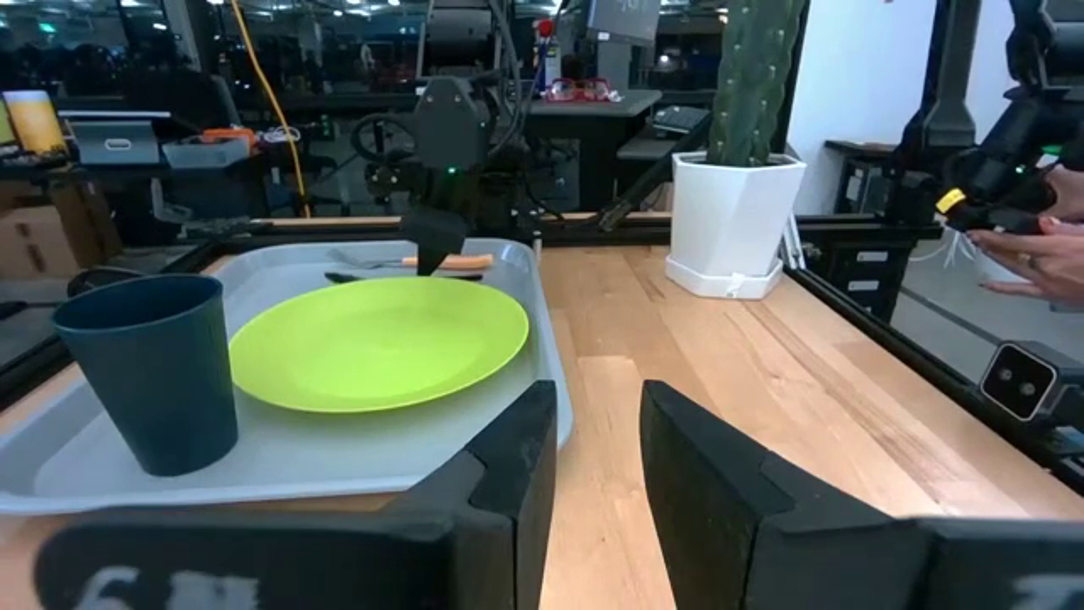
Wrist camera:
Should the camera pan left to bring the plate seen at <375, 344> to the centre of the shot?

Yes

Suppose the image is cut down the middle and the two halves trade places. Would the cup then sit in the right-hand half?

Yes

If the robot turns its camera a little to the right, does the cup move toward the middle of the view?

No

